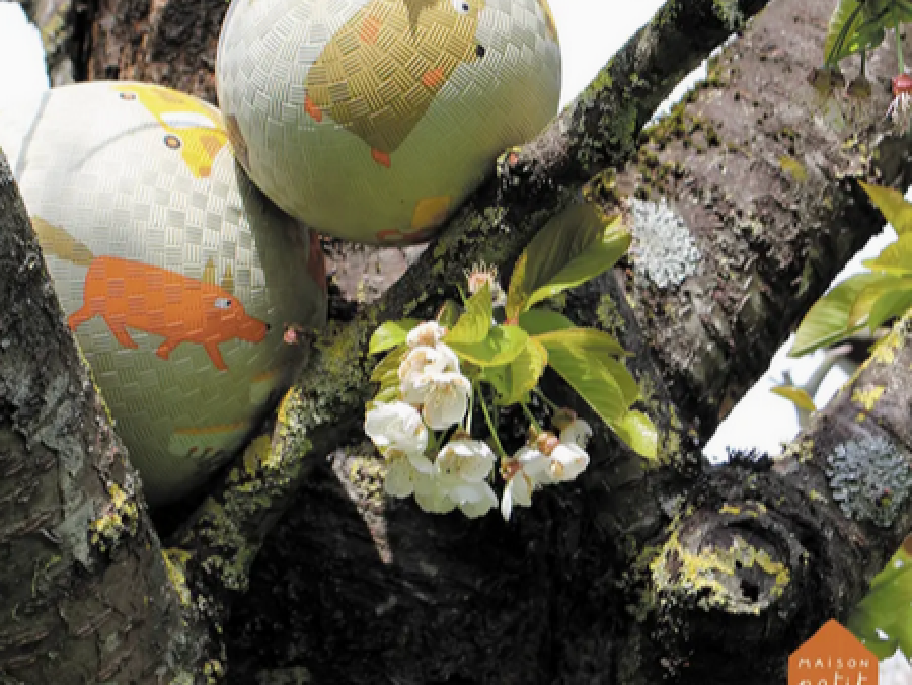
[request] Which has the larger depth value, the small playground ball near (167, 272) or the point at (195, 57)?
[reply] My answer is the point at (195, 57).
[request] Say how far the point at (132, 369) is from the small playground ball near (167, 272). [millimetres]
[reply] Looks like 38 millimetres.
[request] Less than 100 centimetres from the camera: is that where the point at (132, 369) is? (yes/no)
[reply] yes
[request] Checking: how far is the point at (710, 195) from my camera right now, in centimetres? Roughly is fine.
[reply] It's about 83 centimetres away.
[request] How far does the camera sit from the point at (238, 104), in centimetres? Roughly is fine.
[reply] That's 70 centimetres.
